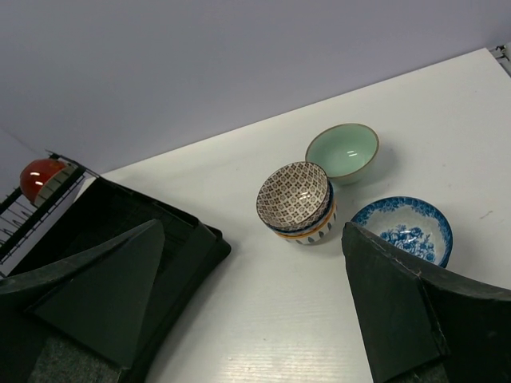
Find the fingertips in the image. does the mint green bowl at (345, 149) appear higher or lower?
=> higher
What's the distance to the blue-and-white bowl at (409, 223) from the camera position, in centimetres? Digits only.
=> 40.0
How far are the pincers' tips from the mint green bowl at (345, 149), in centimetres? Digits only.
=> 43.2
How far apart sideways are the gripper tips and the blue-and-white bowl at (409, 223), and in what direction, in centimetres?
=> right 19.2
